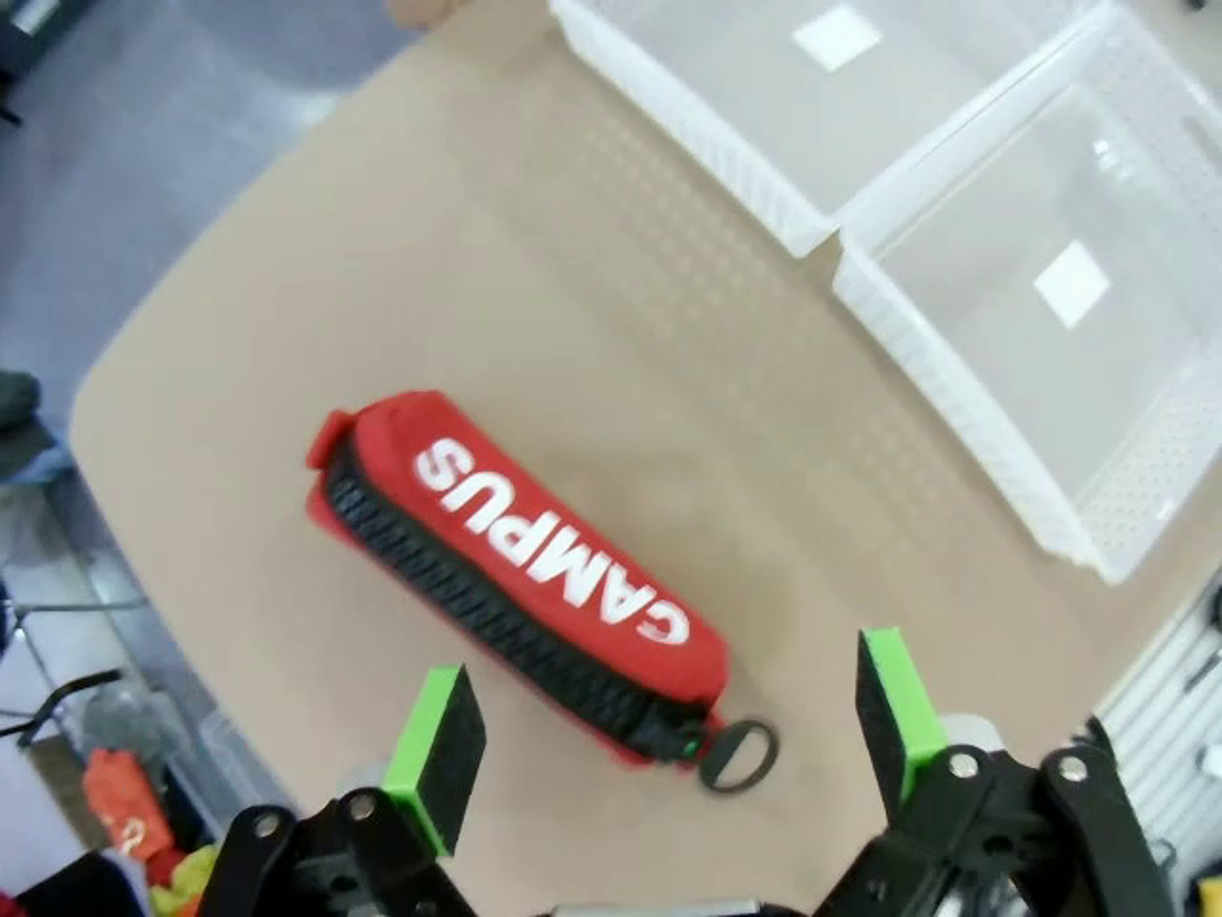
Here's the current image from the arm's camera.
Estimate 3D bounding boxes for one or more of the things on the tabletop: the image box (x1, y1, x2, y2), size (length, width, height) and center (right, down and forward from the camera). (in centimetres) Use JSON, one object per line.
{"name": "red pencil case", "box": [307, 392, 779, 793], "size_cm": [26.7, 6.8, 10.4], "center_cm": [-1.9, 7.0, 30.2]}

